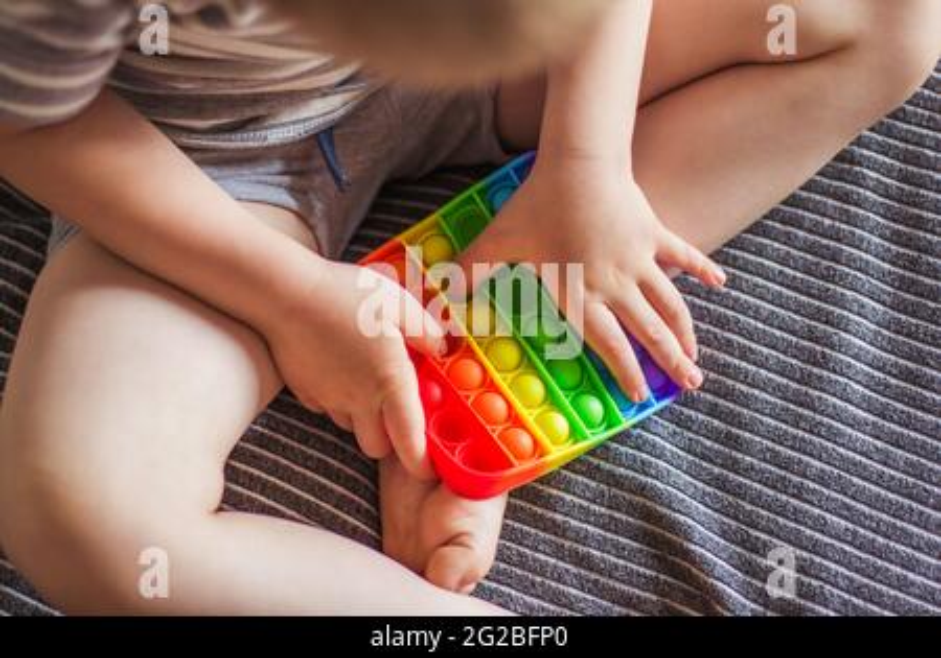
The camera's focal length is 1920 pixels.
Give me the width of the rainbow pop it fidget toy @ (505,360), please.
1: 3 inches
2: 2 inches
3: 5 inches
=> 3
